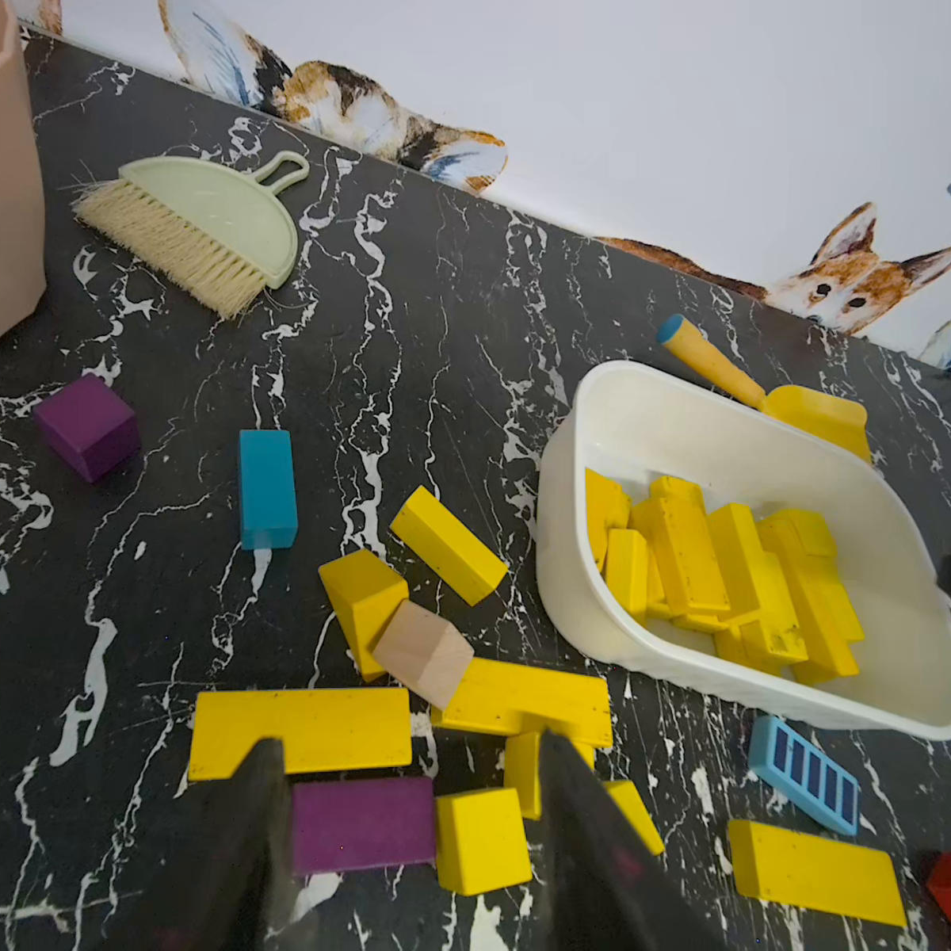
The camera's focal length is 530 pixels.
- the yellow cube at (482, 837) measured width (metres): 0.036
